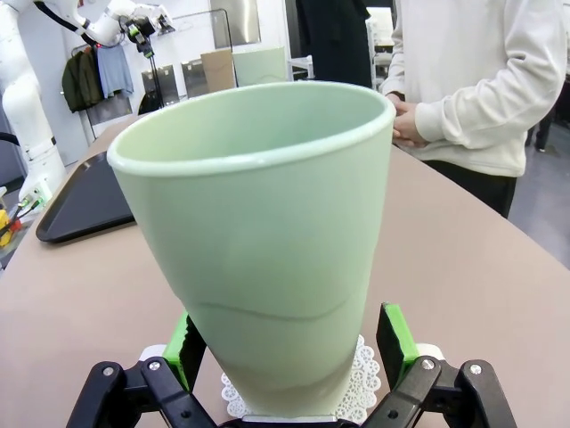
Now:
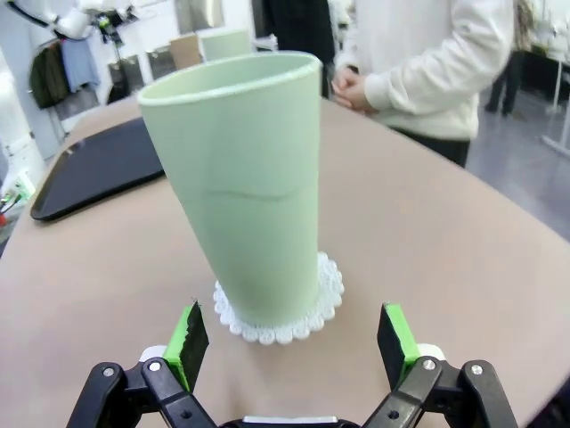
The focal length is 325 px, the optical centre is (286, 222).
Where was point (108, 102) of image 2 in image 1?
[139, 113]
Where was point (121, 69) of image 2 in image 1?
[155, 78]
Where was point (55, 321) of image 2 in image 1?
[47, 366]
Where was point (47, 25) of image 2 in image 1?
[76, 29]
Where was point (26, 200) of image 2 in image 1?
[43, 207]
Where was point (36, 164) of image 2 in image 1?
[57, 171]
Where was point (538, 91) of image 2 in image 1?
[569, 124]
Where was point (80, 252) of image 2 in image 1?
[82, 288]
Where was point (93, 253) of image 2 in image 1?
[94, 292]
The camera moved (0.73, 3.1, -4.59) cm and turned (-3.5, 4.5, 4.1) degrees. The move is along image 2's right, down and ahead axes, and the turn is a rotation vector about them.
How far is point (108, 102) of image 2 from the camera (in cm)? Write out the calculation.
Match in image 1: (139, 113)
Lens distortion: too large to triangulate
Estimated depth ≈ 327.2 cm
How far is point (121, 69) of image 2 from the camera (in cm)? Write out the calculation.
Match in image 1: (155, 78)
Lens distortion: too large to triangulate
Estimated depth ≈ 314.4 cm
